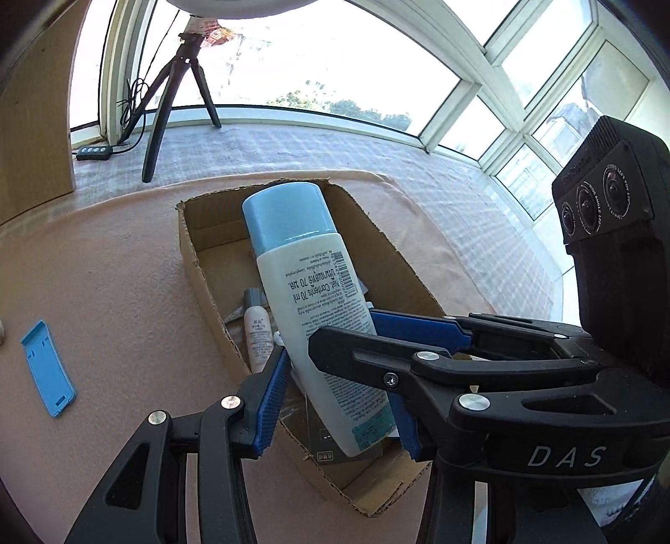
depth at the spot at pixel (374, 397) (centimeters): 11.2
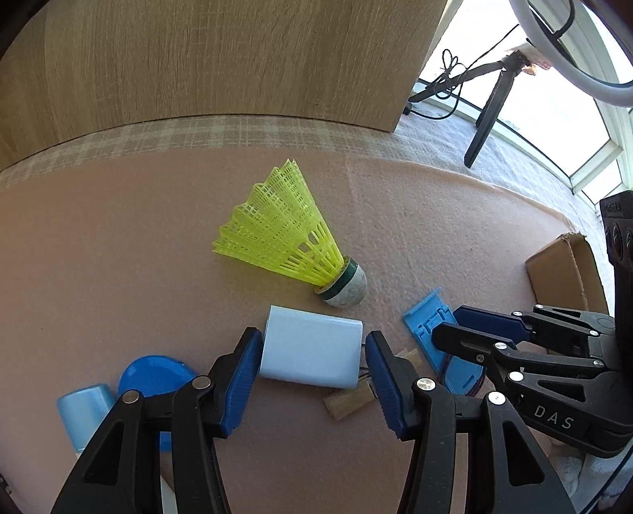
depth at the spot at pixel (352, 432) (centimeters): 11.3
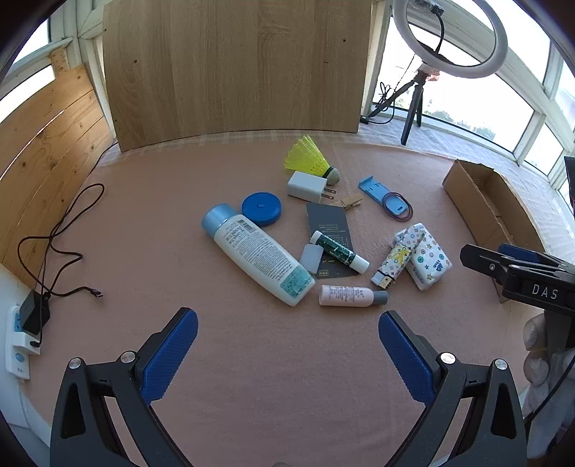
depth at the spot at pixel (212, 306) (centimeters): 21.0
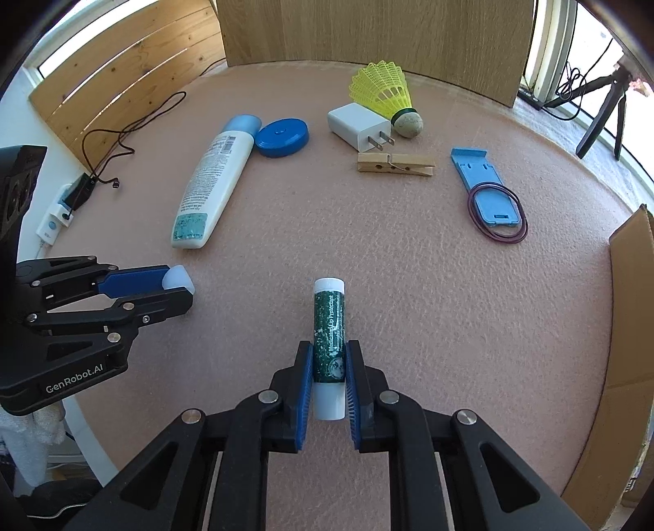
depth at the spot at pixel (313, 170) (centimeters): 19.0
